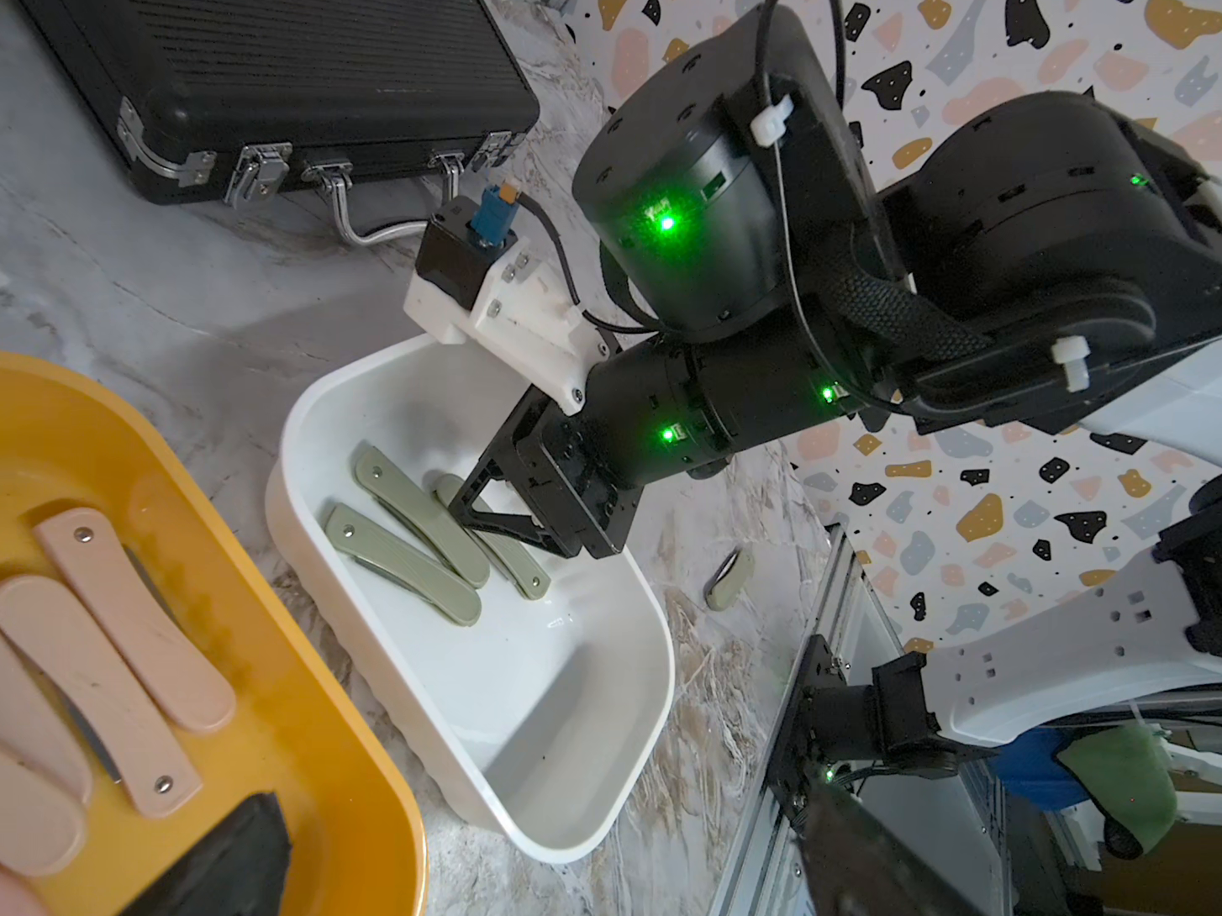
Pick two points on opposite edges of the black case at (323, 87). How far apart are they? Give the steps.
Physical size ≈ 28.7 cm
Opposite edges: (76, 87), (529, 87)
Size in the image = 529 - 76 = 453 px
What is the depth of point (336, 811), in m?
0.241
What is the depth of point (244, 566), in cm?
20.3
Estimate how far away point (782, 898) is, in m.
0.460
